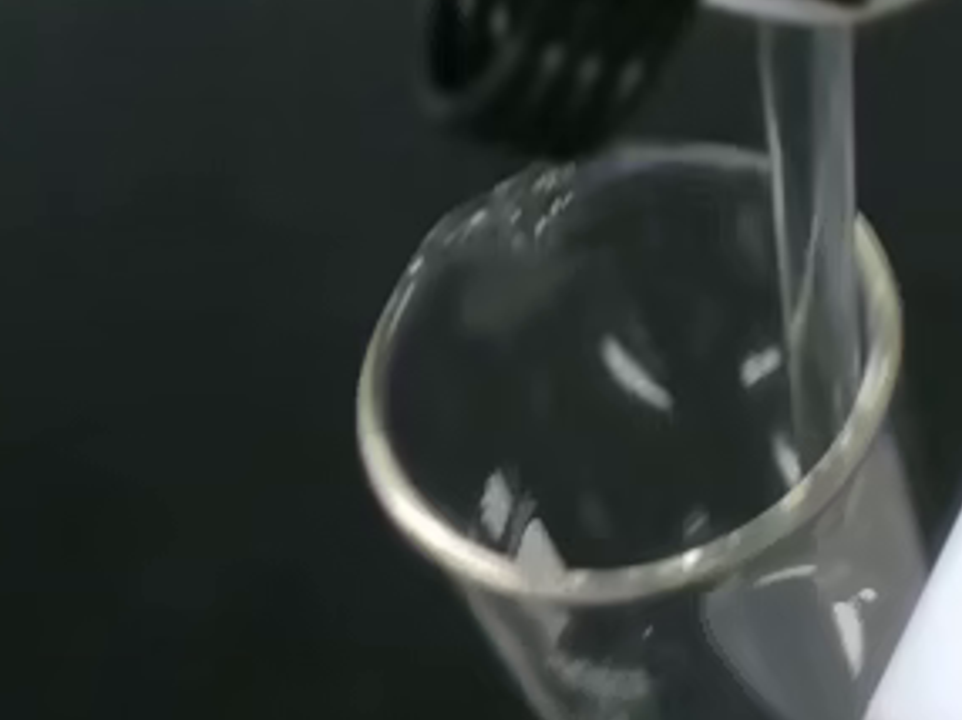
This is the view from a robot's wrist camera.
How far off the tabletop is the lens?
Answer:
29.4cm
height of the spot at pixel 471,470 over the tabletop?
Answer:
6.9cm
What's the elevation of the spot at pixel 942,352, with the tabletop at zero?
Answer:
0.0cm
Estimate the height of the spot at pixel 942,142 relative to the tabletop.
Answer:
0.0cm
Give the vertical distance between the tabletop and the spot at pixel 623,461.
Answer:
4.3cm
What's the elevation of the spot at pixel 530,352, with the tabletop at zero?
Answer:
7.3cm
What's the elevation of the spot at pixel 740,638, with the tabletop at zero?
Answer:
7.4cm
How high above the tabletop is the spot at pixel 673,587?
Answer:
9.4cm
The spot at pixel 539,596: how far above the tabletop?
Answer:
9.5cm
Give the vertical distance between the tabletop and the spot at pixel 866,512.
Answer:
8.2cm
